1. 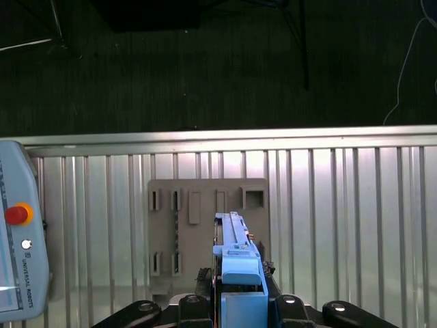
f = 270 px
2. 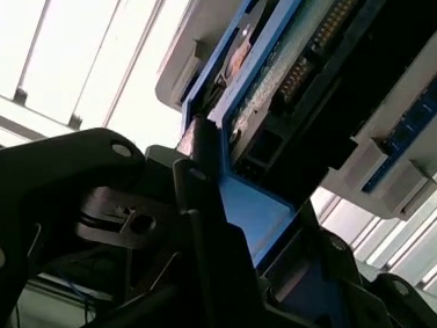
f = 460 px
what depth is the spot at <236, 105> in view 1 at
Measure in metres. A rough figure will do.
Close to 1.29 m.
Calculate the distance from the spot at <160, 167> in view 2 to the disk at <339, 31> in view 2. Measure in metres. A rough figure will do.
Approximately 0.06 m.
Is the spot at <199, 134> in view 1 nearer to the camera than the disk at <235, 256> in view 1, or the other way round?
Going with the disk at <235, 256> in view 1.
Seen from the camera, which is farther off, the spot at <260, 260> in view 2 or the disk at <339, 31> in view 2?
That would be the spot at <260, 260> in view 2.
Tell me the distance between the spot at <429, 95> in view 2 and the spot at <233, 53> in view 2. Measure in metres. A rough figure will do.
Approximately 0.16 m.
